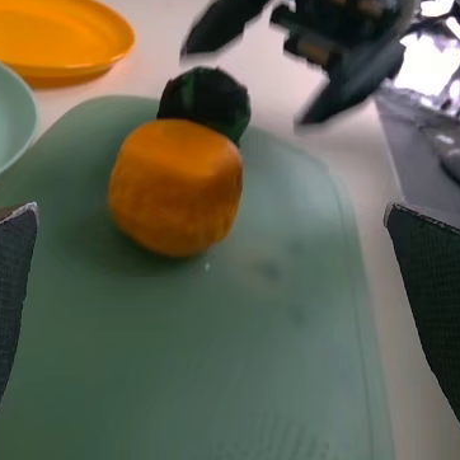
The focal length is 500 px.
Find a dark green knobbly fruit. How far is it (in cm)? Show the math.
Location: (205, 99)
Edges: (165, 86), (251, 114)
Size in the image = sqrt((251 - 165)^2 + (114 - 86)^2) = 90 px
Physical size ≈ 5.8 cm
Distance from the camera = focal length * physical size / size in the image = 500 * 5.8 / 90 = 32.2 cm
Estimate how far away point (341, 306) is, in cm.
26.3
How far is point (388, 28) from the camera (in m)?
0.249
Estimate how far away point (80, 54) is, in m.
0.438
